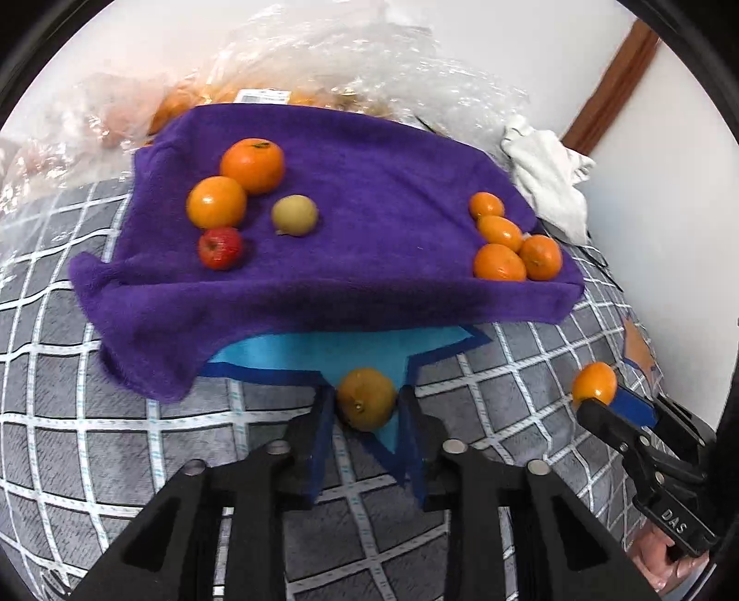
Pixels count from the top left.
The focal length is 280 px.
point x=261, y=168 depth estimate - 149 mm
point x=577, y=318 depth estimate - 234 mm
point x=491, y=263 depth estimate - 180 mm
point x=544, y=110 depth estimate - 376 mm
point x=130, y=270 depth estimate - 85 mm
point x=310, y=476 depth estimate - 69 mm
